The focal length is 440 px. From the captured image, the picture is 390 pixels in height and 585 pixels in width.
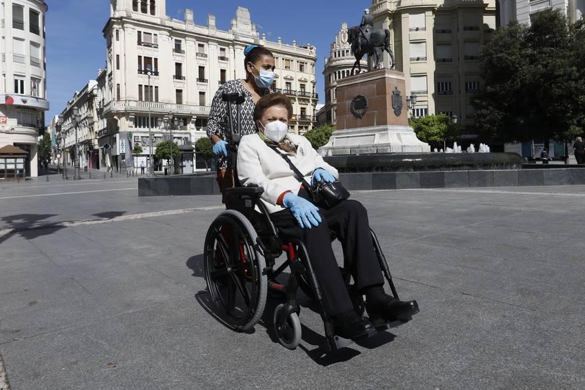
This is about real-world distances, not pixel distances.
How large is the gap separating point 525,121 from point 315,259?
98.9ft

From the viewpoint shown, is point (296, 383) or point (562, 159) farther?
point (562, 159)

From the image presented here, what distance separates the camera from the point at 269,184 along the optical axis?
8.52 ft

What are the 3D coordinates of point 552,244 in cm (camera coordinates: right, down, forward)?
(279, 51, 474)

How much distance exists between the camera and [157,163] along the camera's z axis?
48429 mm

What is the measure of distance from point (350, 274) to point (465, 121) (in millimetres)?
47877

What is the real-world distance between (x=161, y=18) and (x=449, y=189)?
154ft

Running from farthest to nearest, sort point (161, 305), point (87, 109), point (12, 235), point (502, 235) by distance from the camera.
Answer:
point (87, 109)
point (12, 235)
point (502, 235)
point (161, 305)

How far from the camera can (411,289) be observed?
344 cm

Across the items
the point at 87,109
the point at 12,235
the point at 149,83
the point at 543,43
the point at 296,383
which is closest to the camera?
the point at 296,383

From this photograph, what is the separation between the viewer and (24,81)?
37.8 metres

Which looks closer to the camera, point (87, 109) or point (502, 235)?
point (502, 235)

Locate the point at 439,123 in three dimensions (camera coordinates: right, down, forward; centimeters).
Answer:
(1411, -697, 4145)

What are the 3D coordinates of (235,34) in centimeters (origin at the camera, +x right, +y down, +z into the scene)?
(-755, -2143, 5639)

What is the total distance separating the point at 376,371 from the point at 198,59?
55.2 meters

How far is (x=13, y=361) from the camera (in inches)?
96.4

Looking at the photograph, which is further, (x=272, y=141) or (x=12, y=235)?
(x=12, y=235)

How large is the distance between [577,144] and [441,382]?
24.3m

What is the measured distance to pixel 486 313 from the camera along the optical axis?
2908 millimetres

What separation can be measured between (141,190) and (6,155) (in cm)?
2946

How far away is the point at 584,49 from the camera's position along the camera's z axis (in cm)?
2495

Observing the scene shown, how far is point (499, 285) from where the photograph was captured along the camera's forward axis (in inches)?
136

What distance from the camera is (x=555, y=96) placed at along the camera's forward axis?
1005 inches
